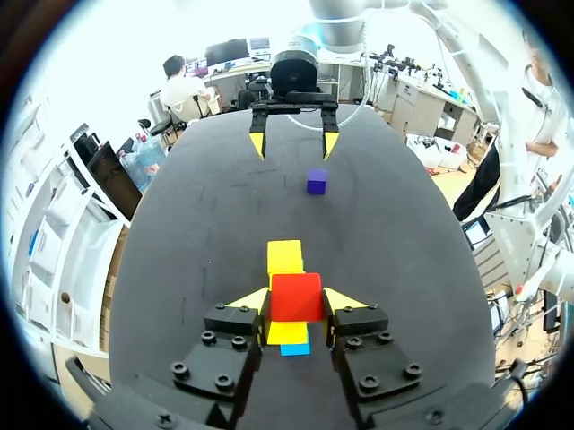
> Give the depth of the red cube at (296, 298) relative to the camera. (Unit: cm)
Estimated at 10.6 centimeters.
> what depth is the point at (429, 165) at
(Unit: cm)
Somewhere near 151.9 centimeters.
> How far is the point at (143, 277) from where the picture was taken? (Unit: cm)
23.2 centimeters.
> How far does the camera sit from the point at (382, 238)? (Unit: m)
I'd estimate 0.271 meters.
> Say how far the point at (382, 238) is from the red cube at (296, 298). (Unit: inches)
It comes to 8.4 inches.
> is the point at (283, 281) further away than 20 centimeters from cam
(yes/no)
No.
